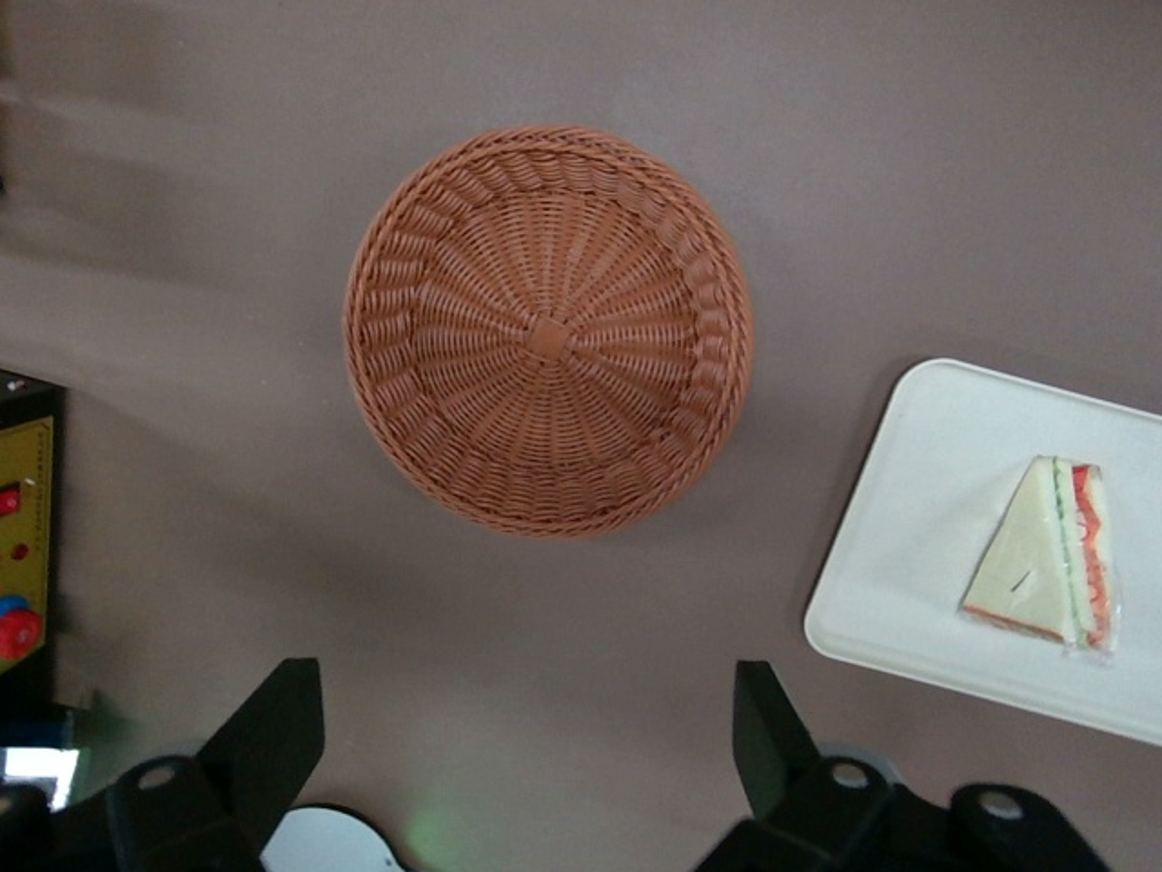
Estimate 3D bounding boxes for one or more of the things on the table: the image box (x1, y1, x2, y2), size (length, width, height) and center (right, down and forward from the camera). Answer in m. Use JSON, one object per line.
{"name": "brown wicker basket", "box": [345, 127, 752, 536], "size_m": [0.283, 0.280, 0.058], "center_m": [-0.023, -0.070, 0.527]}

